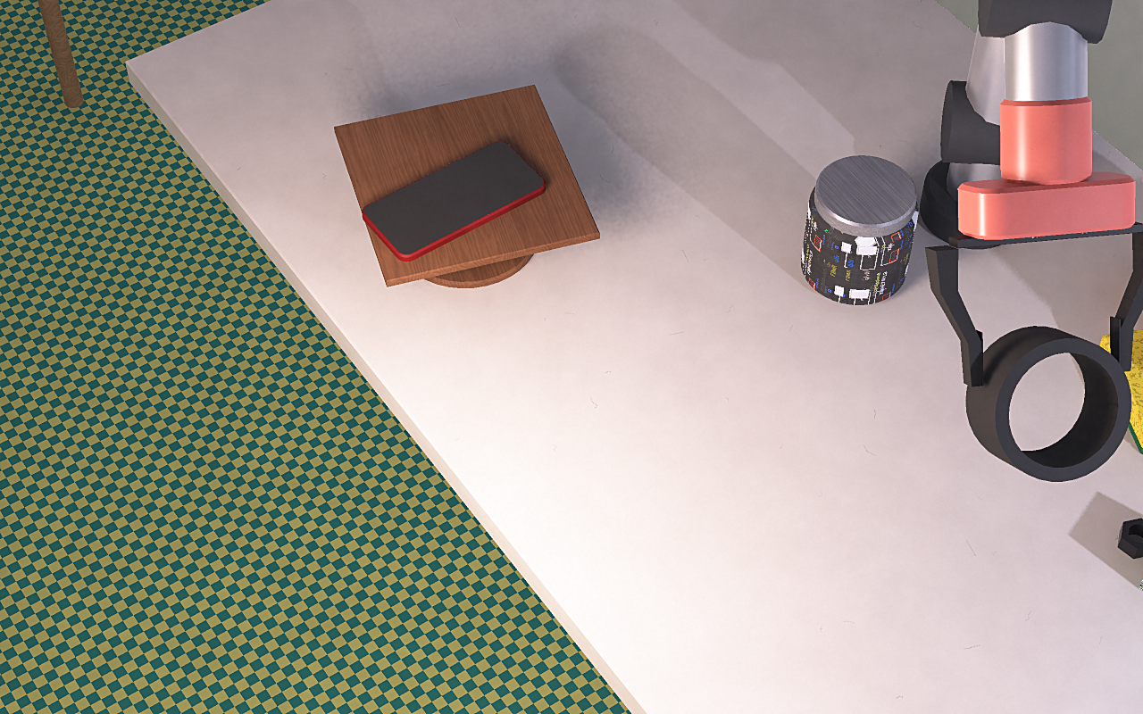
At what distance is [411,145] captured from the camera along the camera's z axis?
166.4 centimetres

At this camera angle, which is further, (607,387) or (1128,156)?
(1128,156)

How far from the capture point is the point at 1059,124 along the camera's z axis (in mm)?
1234

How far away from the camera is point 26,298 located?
2.736 m

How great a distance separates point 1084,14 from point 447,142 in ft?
2.021

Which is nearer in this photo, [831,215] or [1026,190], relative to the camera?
[1026,190]

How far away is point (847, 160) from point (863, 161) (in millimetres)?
13

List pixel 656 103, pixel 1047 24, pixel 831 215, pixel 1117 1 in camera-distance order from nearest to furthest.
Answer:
pixel 1047 24, pixel 831 215, pixel 656 103, pixel 1117 1

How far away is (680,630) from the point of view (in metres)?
1.444

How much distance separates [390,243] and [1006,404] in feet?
1.782

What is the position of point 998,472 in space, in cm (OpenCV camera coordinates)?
(33.3, 9.0, 153.5)

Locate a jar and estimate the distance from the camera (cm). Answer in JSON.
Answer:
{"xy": [859, 230], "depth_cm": 157.4}

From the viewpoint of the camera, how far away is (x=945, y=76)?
1.823 meters

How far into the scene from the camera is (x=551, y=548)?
1489 mm

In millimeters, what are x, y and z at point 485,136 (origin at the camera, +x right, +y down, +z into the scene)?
(-73, -187, 1672)

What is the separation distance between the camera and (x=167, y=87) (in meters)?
1.811

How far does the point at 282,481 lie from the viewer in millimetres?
2538

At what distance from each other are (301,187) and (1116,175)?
0.746m
